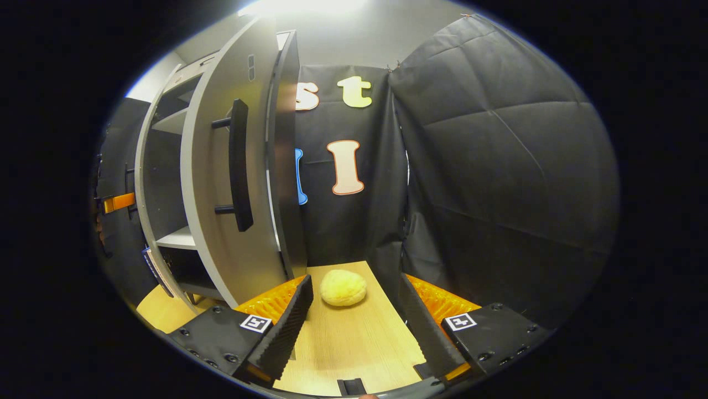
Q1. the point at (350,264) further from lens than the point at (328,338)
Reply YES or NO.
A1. YES

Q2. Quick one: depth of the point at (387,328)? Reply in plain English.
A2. The depth of the point at (387,328) is 401 mm.

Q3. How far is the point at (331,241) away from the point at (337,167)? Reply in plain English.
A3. The direct distance between the point at (331,241) and the point at (337,167) works out to 453 mm.

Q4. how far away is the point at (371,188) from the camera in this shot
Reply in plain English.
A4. By my estimate, the point at (371,188) is 987 mm from the camera.

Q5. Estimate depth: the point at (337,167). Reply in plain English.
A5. From where the picture was taken, the point at (337,167) is about 923 mm away.

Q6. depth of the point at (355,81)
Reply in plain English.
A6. The distance between the camera and the point at (355,81) comes out to 891 mm.

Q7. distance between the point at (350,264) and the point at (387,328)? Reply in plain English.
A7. The point at (350,264) and the point at (387,328) are 520 mm apart.

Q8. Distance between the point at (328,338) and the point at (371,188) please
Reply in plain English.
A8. Between the point at (328,338) and the point at (371,188), the distance is 835 mm.

